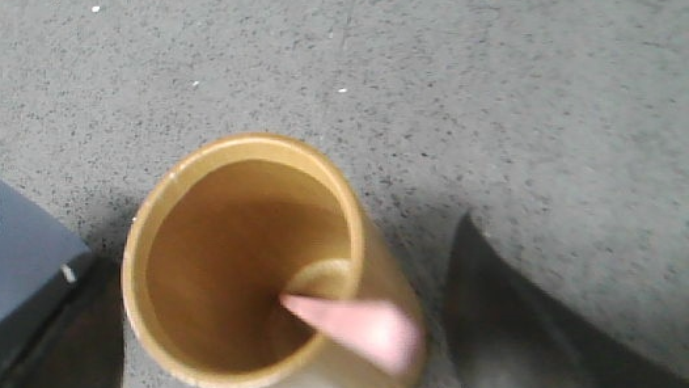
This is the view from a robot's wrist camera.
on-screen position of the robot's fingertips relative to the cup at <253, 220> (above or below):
below
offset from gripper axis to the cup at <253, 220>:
left: 0.9 cm, then down: 6.1 cm
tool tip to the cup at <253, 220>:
14.7 cm
